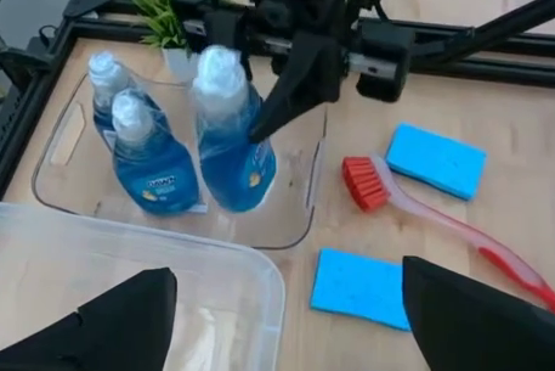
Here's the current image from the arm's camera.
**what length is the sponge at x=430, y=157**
0.105 m

